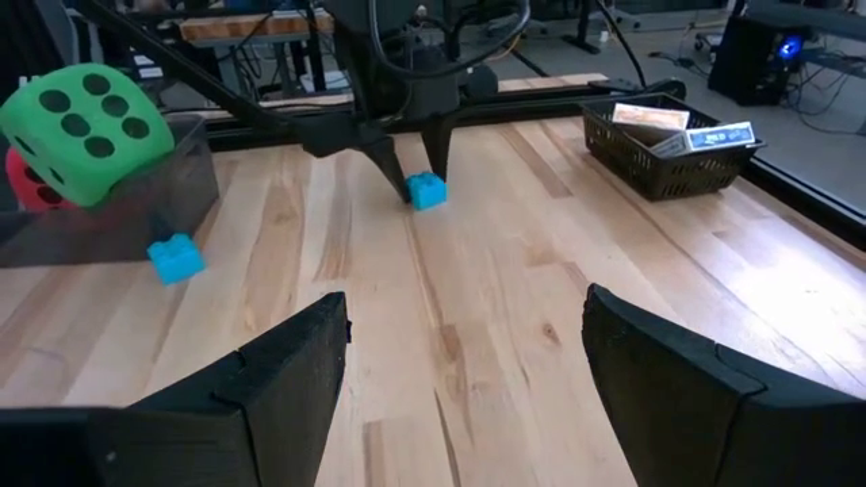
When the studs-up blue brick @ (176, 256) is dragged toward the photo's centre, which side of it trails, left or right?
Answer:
Left.
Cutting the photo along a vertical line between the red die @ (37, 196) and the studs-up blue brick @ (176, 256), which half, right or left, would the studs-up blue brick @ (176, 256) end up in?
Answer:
Right.
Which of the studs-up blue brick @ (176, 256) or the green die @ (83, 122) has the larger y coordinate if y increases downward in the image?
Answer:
The studs-up blue brick.
